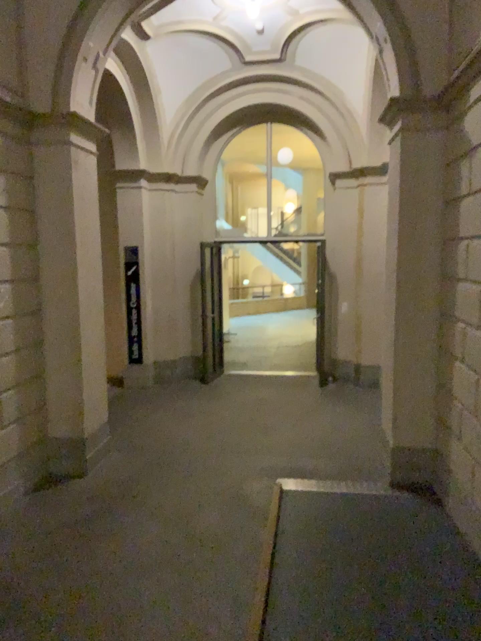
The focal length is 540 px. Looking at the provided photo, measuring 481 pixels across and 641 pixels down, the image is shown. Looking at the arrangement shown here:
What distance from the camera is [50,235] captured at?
14.8ft

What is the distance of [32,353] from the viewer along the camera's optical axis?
14.8ft

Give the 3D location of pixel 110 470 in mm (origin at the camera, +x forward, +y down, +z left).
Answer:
(4805, 1357, 1170)

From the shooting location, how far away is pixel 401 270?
170 inches

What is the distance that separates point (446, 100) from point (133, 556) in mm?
3785

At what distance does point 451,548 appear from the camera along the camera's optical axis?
3328 mm

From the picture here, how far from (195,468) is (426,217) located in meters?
2.92

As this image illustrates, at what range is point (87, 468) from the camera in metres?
4.83

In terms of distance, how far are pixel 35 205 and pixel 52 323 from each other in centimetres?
98

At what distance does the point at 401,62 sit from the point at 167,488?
3.91m

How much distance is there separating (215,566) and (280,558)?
46cm

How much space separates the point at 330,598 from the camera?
276 centimetres

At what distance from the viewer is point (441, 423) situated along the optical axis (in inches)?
163

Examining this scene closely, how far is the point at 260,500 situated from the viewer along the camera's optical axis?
13.9ft

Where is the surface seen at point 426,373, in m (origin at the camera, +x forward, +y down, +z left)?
(4.36, 0.44, -1.49)

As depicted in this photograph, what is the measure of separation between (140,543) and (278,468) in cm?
165

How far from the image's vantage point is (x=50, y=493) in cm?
436

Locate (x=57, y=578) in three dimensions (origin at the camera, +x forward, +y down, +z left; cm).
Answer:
(325, 157, 111)
